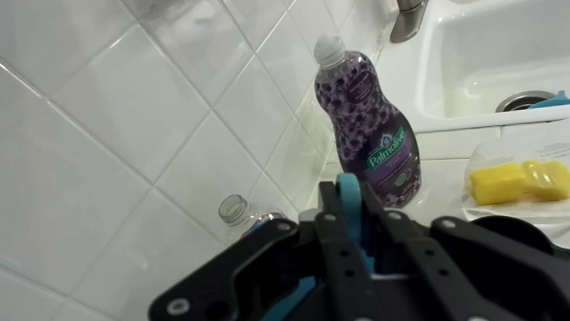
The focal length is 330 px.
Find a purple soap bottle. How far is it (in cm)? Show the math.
Pixel: (369, 129)
Opposite edges: (333, 131), (397, 108)
Apparent span = √((397 − 333)² + (131 − 108)²) = 68 px
Actual span ≈ 7.6 cm
Depth = focal length × actual span ÷ apparent span = 330 × 7.6 ÷ 68 = 36.9 cm
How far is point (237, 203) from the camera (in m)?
0.288
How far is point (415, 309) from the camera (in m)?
0.084
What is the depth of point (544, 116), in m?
0.418
